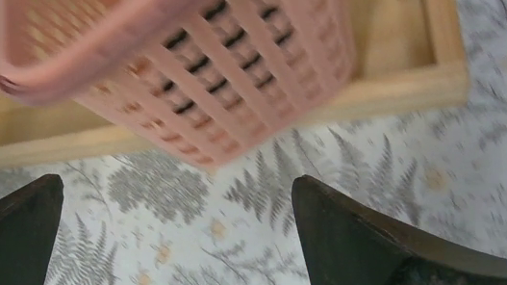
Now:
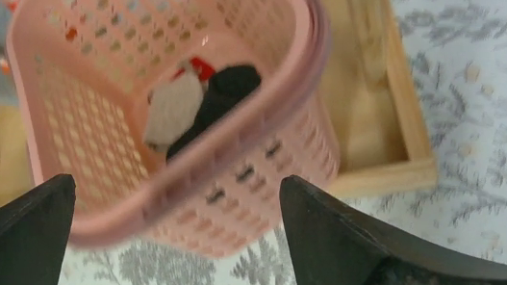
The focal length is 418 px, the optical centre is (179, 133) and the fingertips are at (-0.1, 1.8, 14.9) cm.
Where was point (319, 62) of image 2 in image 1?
out of view
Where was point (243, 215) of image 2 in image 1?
[234, 105]
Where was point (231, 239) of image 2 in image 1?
[220, 138]
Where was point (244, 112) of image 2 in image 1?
out of view
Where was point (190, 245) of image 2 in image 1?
[170, 140]
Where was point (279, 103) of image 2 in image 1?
out of view
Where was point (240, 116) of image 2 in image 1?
out of view
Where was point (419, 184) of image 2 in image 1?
[446, 97]
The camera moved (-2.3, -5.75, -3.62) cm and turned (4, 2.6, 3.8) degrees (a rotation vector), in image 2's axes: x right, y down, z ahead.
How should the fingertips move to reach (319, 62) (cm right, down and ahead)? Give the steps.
Match in image 1: out of view, so can't triangulate
Depth ≈ 19.4 cm
Right of the camera = (x − centre x) × depth ÷ focal length = (319 − 179) × 19.4 ÷ 418 = 6.5 cm
Down from the camera = (y − centre y) × depth ÷ focal length = (62 − 133) × 19.4 ÷ 418 = -3.3 cm
Offset = (right, down, depth) − fingertips = (6.5, -3.3, 19.4) − (-0.1, 1.8, 14.9) = (6.6, -5.1, 4.5) cm
Is that point where the fingertips would close? no
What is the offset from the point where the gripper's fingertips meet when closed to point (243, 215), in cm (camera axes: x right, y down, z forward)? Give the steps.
Match in image 1: (234, 105)
Lens distortion: small
With the camera's turn undone = (234, 105) rotated by (-4, -2.6, -3.8) degrees = (214, 131)
Disparity in y = 131 − 215 = -84 px
Pixels from centre = 131 − 133 = -2 px
Depth = (focal length × move down − pixels from centre × move ahead) ÷ disparity = (418 × (-5.75) − (-2) × (-3.62)) ÷ (-84) = (-2403.5 − 7.24) ÷ (-84) = -2410.74 ÷ (-84) = 28.7 cm
Right of the camera = (x − centre x) × depth ÷ focal length = (243 − 179) × 28.7 ÷ 418 = 4.4 cm
Down from the camera = (y − centre y) × depth ÷ focal length = (215 − 133) × 28.7 ÷ 418 = 5.6 cm
Offset = (right, down, depth) − fingertips = (4.4, 5.6, 28.7) − (-0.1, 1.8, 14.9) = (4.5, 3.8, 13.8) cm
Is that point where the fingertips would close? no
